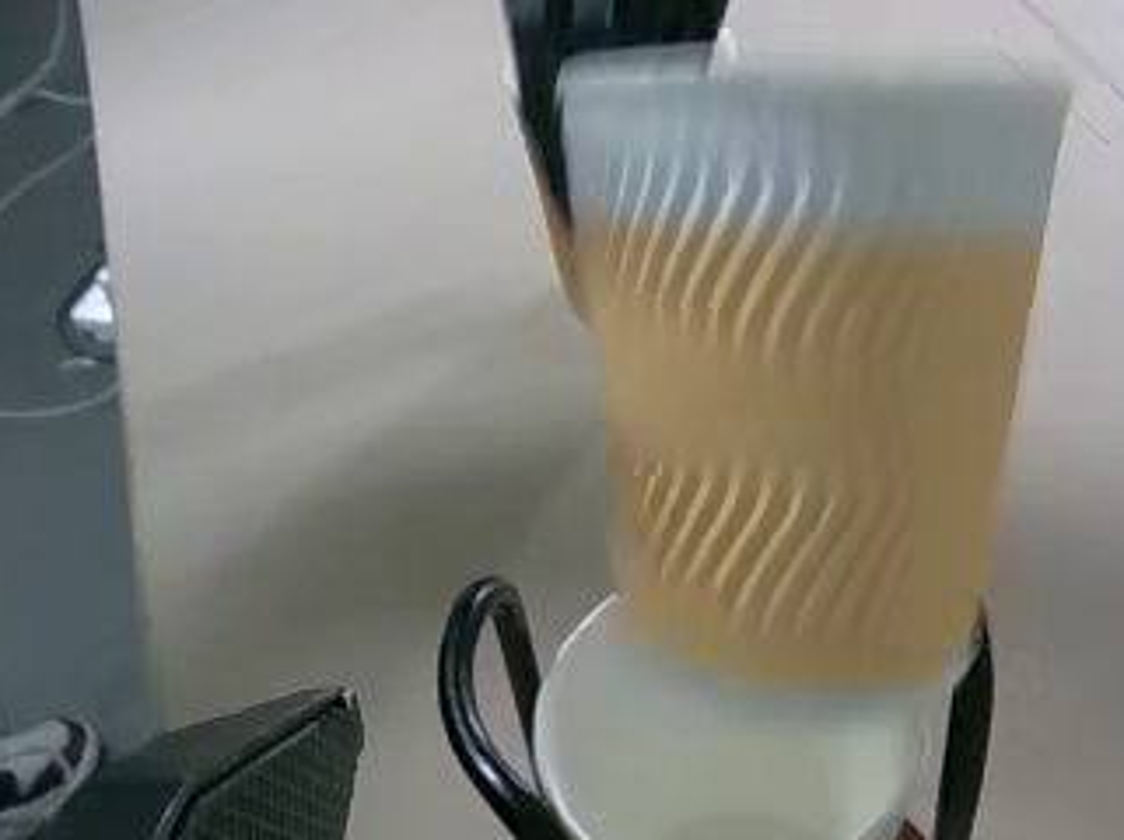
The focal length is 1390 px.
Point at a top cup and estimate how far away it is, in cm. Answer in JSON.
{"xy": [807, 239], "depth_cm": 16.0}
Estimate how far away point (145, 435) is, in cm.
45.1
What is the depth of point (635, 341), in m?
0.179
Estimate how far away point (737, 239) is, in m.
0.163
